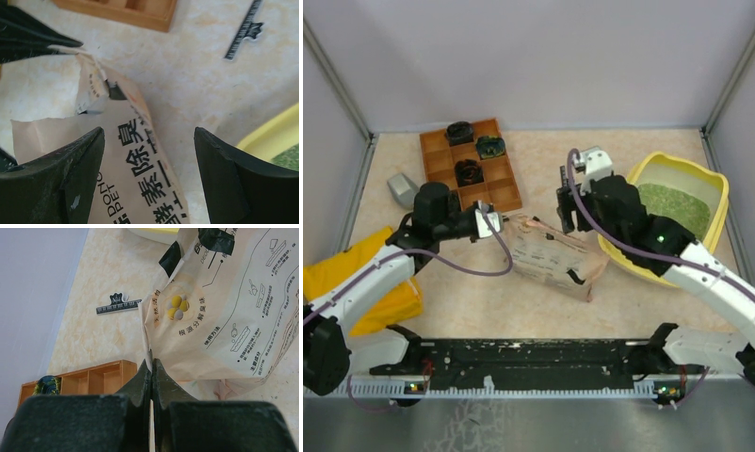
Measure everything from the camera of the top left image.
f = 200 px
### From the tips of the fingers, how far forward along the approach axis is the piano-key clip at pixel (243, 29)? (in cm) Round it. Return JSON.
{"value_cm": 28}

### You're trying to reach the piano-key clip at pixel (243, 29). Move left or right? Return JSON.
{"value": "right"}

